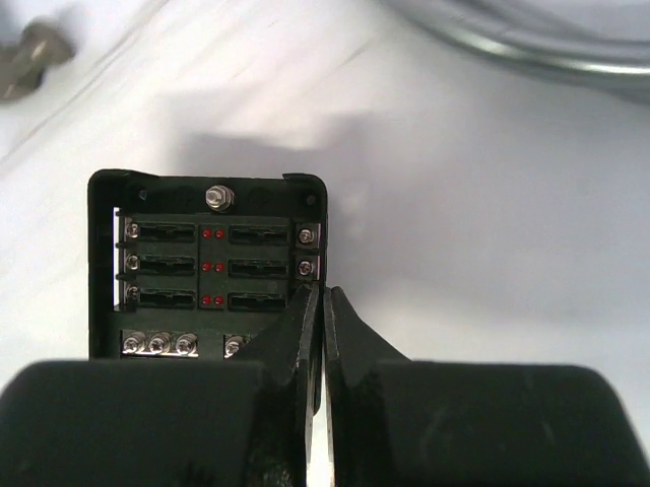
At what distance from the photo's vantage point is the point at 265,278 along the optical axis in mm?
140

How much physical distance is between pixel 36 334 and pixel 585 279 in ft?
0.88

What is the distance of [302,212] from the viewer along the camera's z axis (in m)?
0.14

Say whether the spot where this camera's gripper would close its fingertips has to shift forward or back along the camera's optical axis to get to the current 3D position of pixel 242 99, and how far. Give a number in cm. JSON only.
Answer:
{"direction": "forward", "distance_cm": 2.7}

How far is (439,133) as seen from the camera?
153 millimetres

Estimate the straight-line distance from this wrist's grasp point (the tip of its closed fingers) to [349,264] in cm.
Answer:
2.5

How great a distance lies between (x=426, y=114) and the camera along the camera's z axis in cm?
15.4

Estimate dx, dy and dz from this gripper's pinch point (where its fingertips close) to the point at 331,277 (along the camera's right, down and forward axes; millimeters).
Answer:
(7, -5, 21)

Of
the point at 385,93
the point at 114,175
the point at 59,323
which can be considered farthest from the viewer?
the point at 59,323

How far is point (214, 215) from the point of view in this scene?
14.0cm

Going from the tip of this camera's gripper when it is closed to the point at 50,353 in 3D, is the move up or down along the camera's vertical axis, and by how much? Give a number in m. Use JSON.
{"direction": "down", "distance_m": 0.041}

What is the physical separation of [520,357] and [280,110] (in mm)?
139

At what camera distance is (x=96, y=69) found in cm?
19.6

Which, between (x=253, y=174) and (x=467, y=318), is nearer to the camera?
(x=467, y=318)

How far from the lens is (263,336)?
93 millimetres

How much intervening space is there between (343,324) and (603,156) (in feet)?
0.37

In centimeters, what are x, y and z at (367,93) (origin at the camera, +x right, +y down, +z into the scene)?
(1.6, -6.1, 16.0)

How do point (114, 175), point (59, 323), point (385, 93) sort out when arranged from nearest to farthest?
1. point (114, 175)
2. point (385, 93)
3. point (59, 323)

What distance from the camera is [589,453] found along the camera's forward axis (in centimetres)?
2.9

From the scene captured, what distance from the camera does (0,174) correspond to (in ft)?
0.72

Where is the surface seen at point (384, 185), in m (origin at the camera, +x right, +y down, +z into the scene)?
(0.023, -0.025, 0.161)

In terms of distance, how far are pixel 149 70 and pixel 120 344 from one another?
12.8cm

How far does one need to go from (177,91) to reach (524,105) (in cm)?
14.9

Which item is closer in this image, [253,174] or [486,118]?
[486,118]

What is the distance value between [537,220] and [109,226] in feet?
0.51

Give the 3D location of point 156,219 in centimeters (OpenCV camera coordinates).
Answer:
(-6.1, -0.9, 14.2)

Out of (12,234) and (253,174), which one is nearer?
(253,174)
